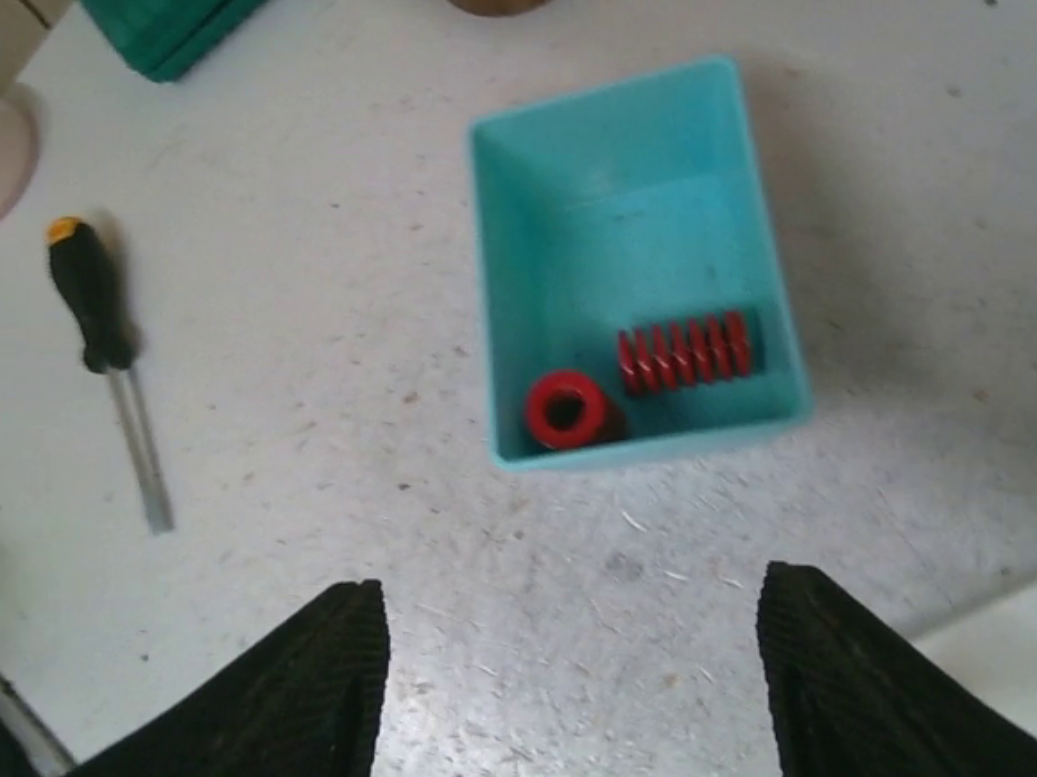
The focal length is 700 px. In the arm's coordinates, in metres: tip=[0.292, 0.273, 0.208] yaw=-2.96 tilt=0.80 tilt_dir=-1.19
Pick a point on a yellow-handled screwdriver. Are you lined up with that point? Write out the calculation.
Yellow-handled screwdriver: at (85, 274)
Where the gripper would land if it went straight down: (671, 592)
Error right in the image ≈ -0.308 m
Error up in the image ≈ 0.166 m
Image right, in the arm's axes = (cos(yaw), sin(yaw)) = (cos(-2.96), sin(-2.96)) = (-0.984, -0.181)
Image up, in the arm's axes = (-sin(yaw), cos(yaw)) = (0.181, -0.984)
Move = error right × image right + error up × image up = -0.308 × (-0.984, -0.181) + 0.166 × (0.181, -0.984) = (0.333, -0.108) m
Target = tip + move = (0.292, 0.273) + (0.333, -0.108) = (0.625, 0.165) m
Distance to move = √(0.333² + (-0.108)²) = 0.350 m
Lined up (within 0.02 m)? 0.350 ≥ 0.02, so no
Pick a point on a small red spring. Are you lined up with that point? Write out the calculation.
Small red spring: at (713, 351)
Where the gripper would land if it went straight down: (671, 592)
Error right in the image ≈ 0.024 m
Error up in the image ≈ 0.091 m
Image right, in the arm's axes = (cos(yaw), sin(yaw)) = (cos(-2.96), sin(-2.96)) = (-0.984, -0.181)
Image up, in the arm's axes = (-sin(yaw), cos(yaw)) = (0.181, -0.984)
Move = error right × image right + error up × image up = 0.024 × (-0.984, -0.181) + 0.091 × (0.181, -0.984) = (-0.007, -0.094) m
Target = tip + move = (0.292, 0.273) + (-0.007, -0.094) = (0.285, 0.179) m
Distance to move = √((-0.007)² + (-0.094)²) = 0.094 m
Lined up (within 0.02 m)? 0.094 ≥ 0.02, so no
